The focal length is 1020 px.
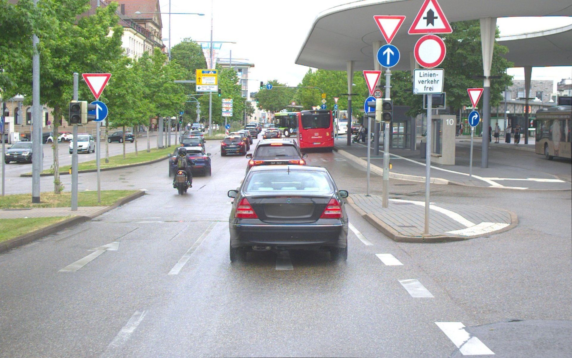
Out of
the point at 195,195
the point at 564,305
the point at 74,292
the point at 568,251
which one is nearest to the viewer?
the point at 564,305

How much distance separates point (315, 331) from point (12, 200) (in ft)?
74.4

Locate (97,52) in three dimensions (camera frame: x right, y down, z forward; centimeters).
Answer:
(-564, -369, 3085)

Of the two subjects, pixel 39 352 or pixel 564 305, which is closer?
pixel 39 352

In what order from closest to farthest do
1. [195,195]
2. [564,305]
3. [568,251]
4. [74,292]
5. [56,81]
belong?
[564,305] → [74,292] → [568,251] → [56,81] → [195,195]

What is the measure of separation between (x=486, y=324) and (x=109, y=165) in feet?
161

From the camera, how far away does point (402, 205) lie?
27029mm

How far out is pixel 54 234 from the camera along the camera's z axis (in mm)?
19518

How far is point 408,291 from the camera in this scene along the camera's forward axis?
11.7 metres

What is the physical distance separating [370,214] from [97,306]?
14.7 metres

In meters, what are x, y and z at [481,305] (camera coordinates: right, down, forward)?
(2.06, 1.35, 10.65)

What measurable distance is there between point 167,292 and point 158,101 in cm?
6293

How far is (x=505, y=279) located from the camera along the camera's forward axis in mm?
12680

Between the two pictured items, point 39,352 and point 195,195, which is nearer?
point 39,352

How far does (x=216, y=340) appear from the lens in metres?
8.87

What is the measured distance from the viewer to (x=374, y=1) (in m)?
49.0

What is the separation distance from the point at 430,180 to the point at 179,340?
31559 mm

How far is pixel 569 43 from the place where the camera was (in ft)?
217

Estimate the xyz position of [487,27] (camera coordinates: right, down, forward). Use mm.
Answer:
(11573, -8337, 58114)

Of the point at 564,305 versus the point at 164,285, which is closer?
the point at 564,305

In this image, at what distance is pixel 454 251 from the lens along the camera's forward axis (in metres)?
16.2

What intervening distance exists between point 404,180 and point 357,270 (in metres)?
26.7

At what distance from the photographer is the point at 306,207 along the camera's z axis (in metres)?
13.5
